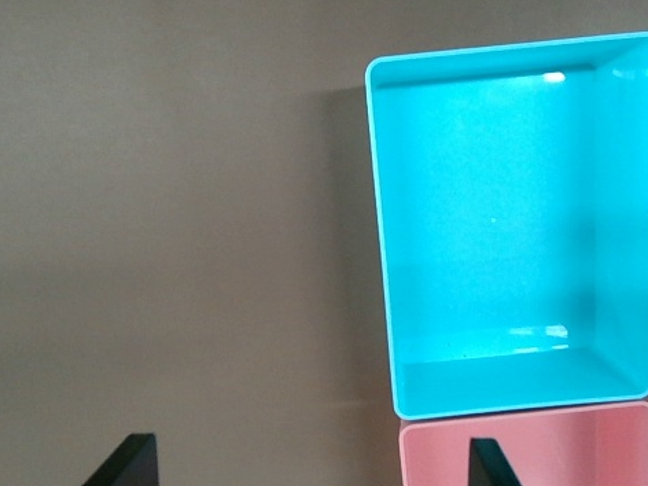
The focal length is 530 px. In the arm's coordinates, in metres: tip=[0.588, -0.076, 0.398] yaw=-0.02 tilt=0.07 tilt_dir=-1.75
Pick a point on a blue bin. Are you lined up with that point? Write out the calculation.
Blue bin: at (514, 199)
Spot straight below the gripper: (343, 241)
Gap right in the image ≈ 0.175 m
Gap up in the image ≈ 0.043 m
Image right, in the arm's axes = (cos(yaw), sin(yaw)) = (cos(-0.02), sin(-0.02)) = (1.000, -0.020)
Image up, in the arm's axes = (-sin(yaw), cos(yaw)) = (0.020, 1.000)
Move = gap right * image right + gap up * image up = 0.175 * (1.000, -0.020) + 0.043 * (0.020, 1.000) = (0.176, 0.039) m
Goal = tip + move = (0.588, -0.076) + (0.176, 0.039) = (0.764, -0.037) m
Distance to move = sqrt(0.176^2 + 0.039^2) = 0.180 m
Lined up (within 0.02 m)? 0.180 >= 0.02, so no
